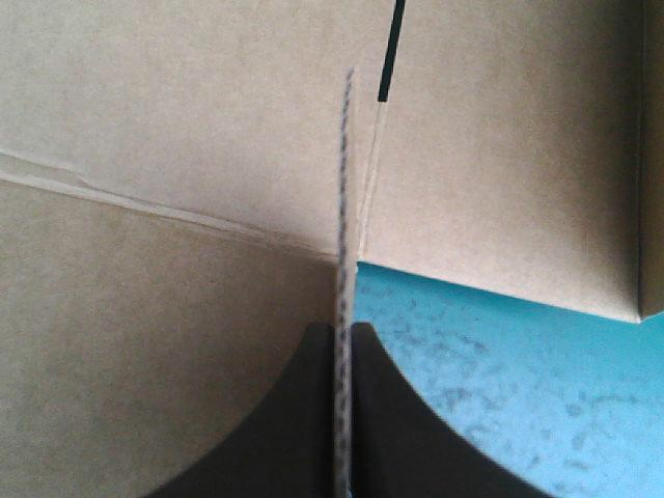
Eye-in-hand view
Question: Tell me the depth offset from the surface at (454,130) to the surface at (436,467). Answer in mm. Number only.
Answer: -153

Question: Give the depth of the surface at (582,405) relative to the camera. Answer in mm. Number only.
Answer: 205

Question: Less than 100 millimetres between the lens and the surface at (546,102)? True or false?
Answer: False.

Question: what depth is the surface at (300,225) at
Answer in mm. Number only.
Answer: 190

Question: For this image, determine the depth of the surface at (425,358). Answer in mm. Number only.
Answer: 192

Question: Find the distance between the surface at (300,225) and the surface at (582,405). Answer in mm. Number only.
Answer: 133

